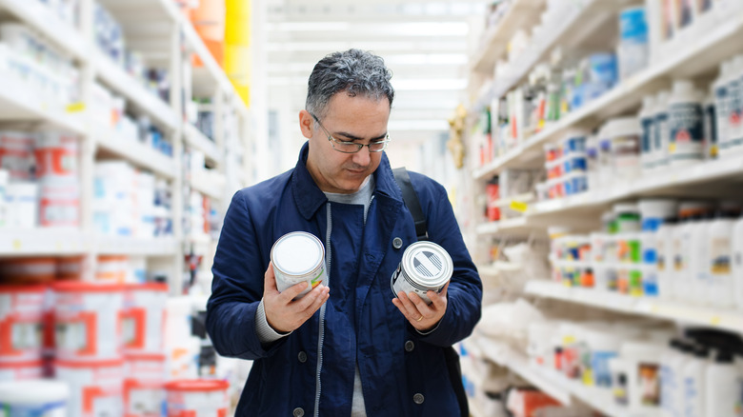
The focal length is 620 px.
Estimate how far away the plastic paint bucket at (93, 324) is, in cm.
176.2
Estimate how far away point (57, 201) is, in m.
2.000
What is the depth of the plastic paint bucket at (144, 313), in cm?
195.1
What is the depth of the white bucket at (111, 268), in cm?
236.7
